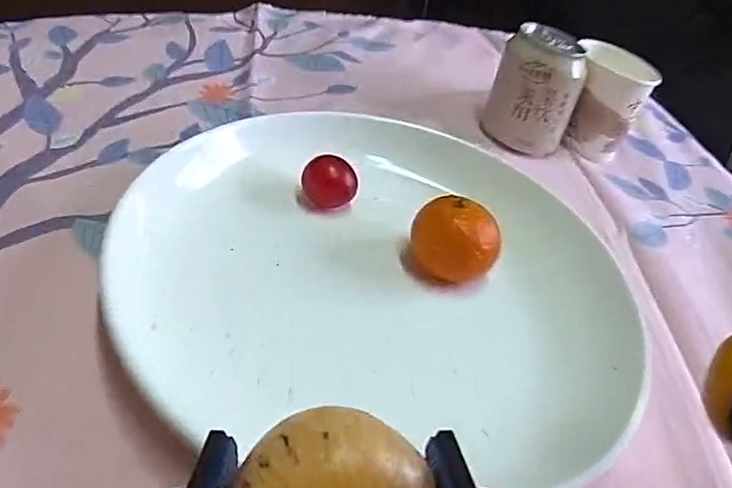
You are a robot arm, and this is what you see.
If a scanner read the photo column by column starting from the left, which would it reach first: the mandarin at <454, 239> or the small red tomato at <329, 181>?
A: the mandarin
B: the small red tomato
B
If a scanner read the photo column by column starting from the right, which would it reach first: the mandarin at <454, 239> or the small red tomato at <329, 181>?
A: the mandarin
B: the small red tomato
A
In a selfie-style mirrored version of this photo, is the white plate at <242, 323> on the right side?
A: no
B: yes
B
